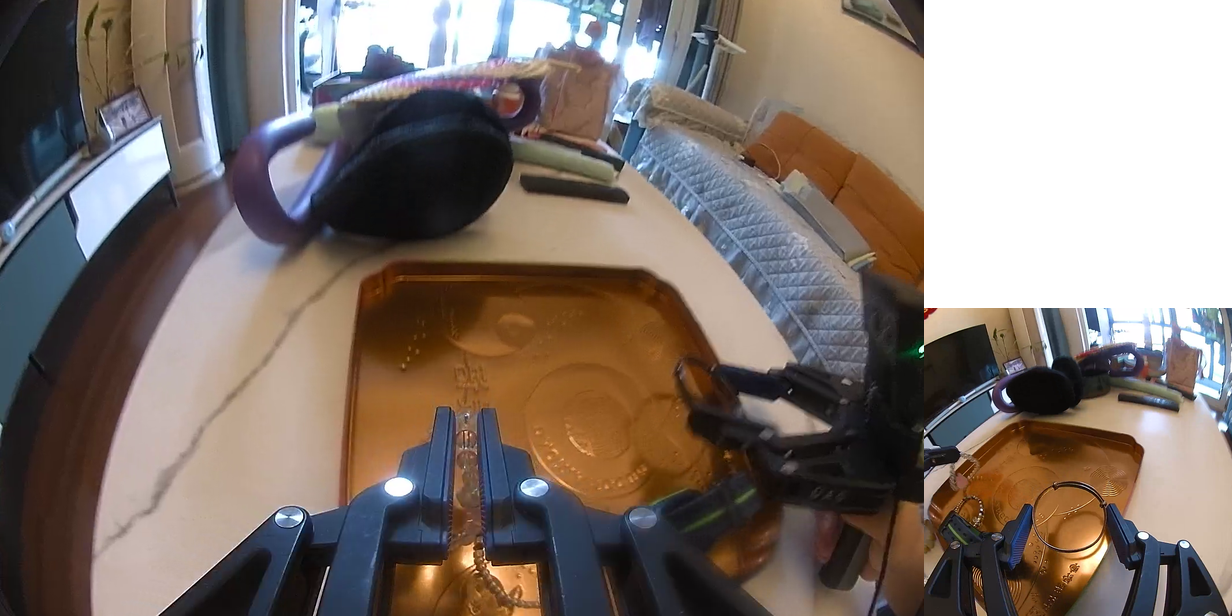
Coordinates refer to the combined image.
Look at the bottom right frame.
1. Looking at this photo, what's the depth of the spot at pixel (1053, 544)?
roughly 12.1 cm
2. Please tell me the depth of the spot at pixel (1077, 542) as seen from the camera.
roughly 12.1 cm
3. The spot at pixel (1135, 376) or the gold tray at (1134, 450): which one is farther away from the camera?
the spot at pixel (1135, 376)
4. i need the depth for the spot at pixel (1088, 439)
roughly 22.2 cm
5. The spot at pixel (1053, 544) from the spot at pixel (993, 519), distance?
roughly 7.9 cm
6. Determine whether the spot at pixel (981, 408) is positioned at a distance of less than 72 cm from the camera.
nope
